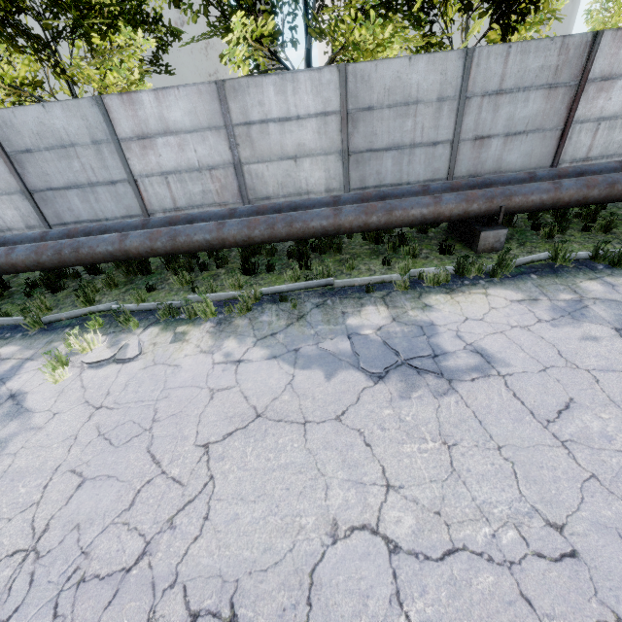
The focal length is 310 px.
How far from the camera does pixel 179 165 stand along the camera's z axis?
8.29 meters

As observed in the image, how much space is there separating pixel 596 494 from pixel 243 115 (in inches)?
363

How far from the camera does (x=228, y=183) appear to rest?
8.60 meters

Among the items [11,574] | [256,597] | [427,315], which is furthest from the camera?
[427,315]

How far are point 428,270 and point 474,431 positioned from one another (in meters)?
3.54

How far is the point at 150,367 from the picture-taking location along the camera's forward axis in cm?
489

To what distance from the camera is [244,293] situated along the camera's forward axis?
19.5 feet

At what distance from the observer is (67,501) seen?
3.28 m

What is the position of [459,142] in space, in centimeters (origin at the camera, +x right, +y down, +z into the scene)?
(392, -446, 823)

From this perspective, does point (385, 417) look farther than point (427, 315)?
No

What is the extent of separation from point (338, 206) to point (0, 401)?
651 centimetres

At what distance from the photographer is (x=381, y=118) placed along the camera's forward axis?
7.80m

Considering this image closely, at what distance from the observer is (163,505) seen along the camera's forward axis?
315cm

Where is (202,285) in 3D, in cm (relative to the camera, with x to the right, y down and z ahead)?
(-243, -58, 698)

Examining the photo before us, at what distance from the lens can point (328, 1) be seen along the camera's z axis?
63312 mm

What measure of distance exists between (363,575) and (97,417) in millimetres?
3758

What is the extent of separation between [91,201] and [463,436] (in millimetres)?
10420

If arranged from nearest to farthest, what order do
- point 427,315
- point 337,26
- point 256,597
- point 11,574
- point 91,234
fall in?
point 256,597 < point 11,574 < point 427,315 < point 91,234 < point 337,26

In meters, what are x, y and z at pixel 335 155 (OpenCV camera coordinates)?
(0.66, -4.16, 8.34)

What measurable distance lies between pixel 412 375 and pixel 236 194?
7.09 m

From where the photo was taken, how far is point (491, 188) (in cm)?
636

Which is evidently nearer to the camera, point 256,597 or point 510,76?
point 256,597

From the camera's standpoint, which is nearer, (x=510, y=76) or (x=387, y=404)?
(x=387, y=404)
